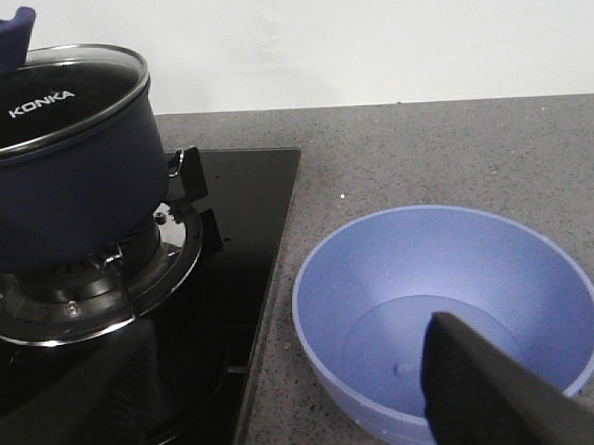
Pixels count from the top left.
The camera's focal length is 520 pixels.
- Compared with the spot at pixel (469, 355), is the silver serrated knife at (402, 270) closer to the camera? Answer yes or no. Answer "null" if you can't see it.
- null
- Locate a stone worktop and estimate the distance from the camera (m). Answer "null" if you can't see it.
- (461, 158), 0.490 metres
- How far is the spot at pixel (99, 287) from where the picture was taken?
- 0.372 metres.
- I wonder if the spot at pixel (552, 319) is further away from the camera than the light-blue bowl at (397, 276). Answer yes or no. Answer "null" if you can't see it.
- No.
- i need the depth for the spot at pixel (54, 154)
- 0.274 metres.
